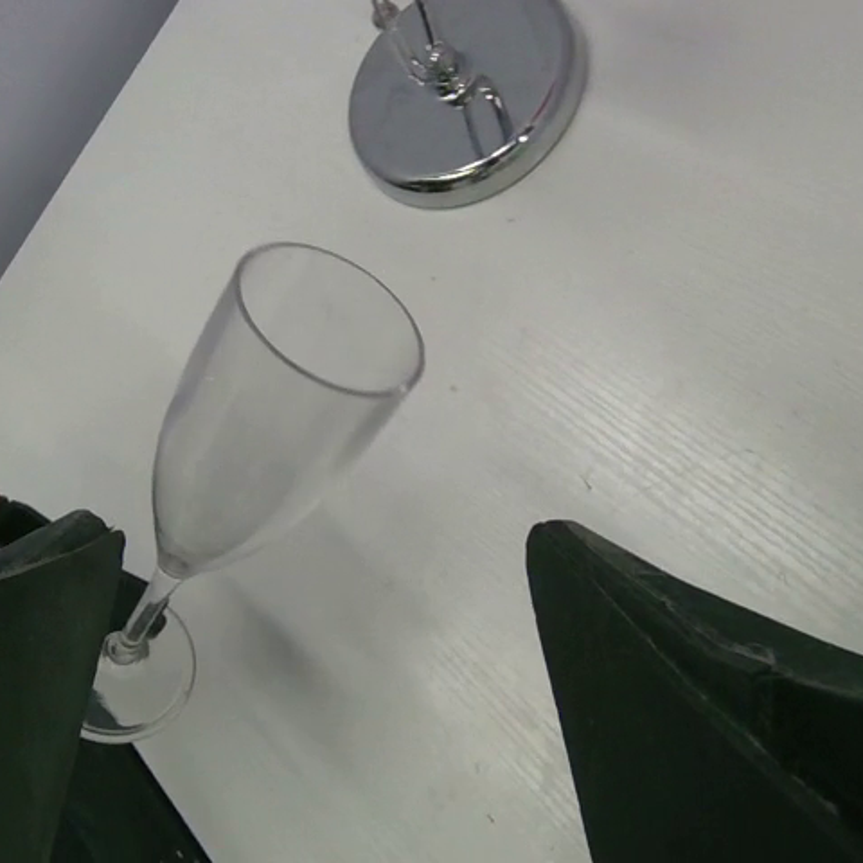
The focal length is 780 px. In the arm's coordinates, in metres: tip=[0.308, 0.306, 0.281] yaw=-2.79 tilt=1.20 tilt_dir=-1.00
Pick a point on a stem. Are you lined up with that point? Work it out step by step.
Stem: pixel (124, 648)
Spot straight below the gripper: (604, 596)
Offset right in the image ≈ -0.168 m
Offset up in the image ≈ -0.023 m
Image right, in the arm's axes = (cos(yaw), sin(yaw)) = (cos(-2.79), sin(-2.79)) = (-0.939, -0.344)
Image up, in the arm's axes = (-sin(yaw), cos(yaw)) = (0.344, -0.939)
Move = offset right × image right + offset up × image up = -0.168 × (-0.939, -0.344) + (-0.023) × (0.344, -0.939) = (0.150, 0.079) m
New position = tip + move = (0.308, 0.306) + (0.150, 0.079) = (0.458, 0.385) m
Length of the move = √(0.150² + 0.079²) = 0.170 m
Lined up (within 0.02 m)? 0.170 ≥ 0.02, so no
